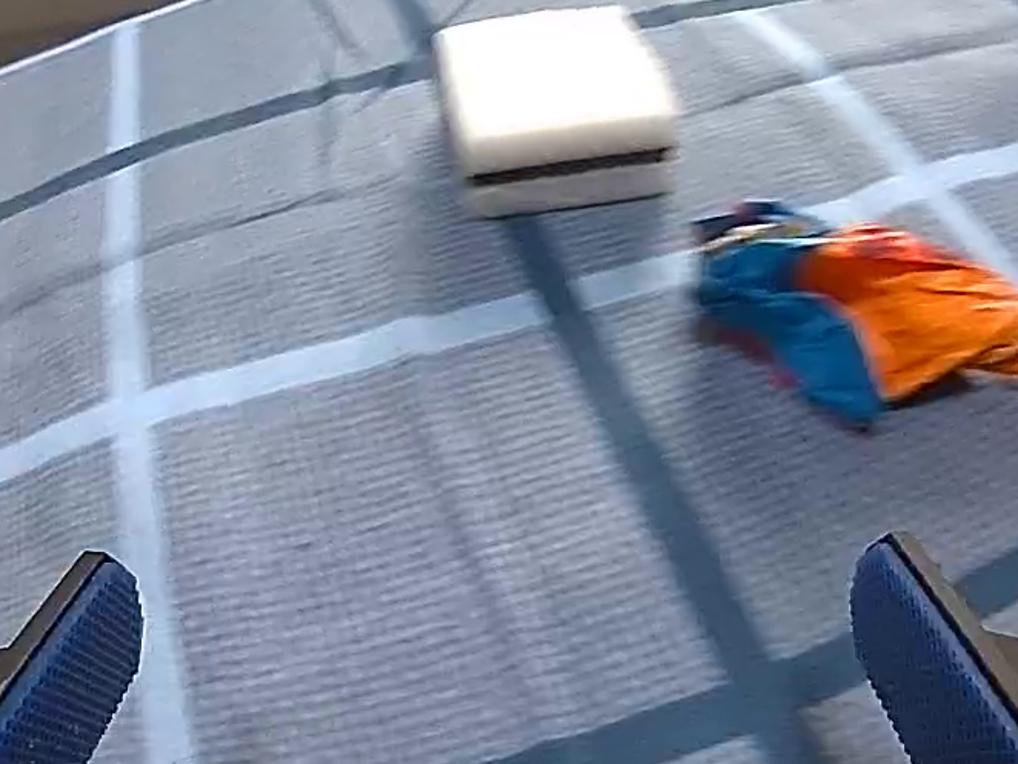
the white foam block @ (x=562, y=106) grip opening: 2 inches
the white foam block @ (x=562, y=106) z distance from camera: 9 inches
